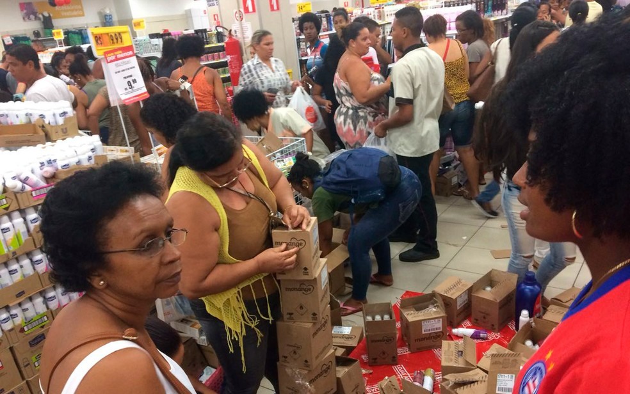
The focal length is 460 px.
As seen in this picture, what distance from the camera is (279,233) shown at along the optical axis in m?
1.88

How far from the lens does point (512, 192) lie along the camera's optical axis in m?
2.51

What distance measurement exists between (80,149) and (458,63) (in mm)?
3298

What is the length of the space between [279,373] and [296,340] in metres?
0.23

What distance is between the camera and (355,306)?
131 inches

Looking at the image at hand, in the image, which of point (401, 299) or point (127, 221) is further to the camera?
point (401, 299)

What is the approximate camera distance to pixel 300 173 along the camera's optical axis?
122 inches

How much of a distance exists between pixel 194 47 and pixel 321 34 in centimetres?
383

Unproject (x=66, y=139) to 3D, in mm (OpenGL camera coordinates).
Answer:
(-1663, 384, -3080)

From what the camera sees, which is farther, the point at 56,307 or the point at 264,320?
the point at 56,307

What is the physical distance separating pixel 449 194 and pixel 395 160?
2329mm

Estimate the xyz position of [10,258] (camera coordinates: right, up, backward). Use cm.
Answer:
(-169, -34, -255)

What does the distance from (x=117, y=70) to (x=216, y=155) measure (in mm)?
2153

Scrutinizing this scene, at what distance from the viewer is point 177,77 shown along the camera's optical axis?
16.2ft

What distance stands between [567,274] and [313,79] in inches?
136

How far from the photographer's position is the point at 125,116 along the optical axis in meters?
4.39

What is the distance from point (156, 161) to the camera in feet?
10.9

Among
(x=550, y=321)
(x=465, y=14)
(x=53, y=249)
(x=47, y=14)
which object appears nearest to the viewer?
(x=53, y=249)

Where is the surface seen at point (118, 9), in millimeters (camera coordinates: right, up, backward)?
(-5679, 5420, -13250)

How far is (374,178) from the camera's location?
291cm

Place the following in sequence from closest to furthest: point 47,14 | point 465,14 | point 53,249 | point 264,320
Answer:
point 53,249
point 264,320
point 465,14
point 47,14

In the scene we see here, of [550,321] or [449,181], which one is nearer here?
[550,321]

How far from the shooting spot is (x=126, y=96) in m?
3.41
